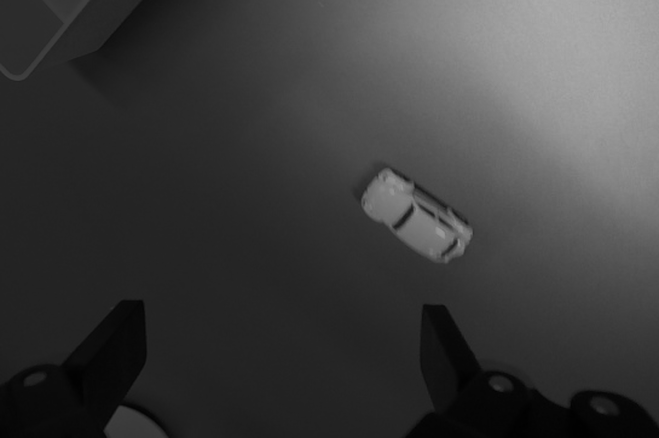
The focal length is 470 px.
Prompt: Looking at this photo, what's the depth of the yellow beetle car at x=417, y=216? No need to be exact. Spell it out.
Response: sixteen inches

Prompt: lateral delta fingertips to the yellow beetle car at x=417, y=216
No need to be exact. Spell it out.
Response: four inches to the right

